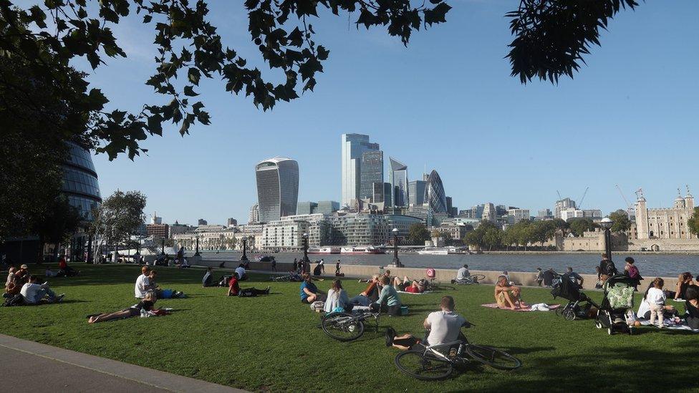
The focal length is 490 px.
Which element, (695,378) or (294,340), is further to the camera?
(294,340)

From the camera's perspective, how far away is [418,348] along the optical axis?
7.84 metres

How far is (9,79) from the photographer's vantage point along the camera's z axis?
5.95 metres

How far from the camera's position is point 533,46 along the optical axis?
17.2 ft

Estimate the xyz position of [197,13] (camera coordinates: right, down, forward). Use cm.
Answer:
(-191, -229, 614)

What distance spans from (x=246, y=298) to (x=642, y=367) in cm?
1258

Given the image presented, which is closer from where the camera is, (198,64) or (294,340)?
(198,64)

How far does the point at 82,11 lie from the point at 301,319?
8.40 m

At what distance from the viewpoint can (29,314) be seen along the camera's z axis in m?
13.0

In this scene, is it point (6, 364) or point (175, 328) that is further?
point (175, 328)

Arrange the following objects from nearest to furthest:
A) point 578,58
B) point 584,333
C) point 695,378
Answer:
point 578,58
point 695,378
point 584,333

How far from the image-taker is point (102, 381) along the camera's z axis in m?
6.62

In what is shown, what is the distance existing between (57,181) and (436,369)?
38.1m

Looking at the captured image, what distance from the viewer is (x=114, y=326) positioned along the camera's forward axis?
11.0m

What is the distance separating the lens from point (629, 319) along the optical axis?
32.5ft

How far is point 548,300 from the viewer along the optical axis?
16.7m

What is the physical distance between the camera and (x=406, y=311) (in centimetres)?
1291

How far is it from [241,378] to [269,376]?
1.27 feet

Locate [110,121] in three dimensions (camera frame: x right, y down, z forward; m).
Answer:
(-2.60, -0.82, 5.34)

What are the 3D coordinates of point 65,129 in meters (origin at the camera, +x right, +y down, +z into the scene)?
(-3.21, -0.76, 5.54)

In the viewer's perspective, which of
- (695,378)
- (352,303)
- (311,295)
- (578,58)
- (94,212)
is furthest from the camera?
(94,212)

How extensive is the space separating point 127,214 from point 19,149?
34733 millimetres

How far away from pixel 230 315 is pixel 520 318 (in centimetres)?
739
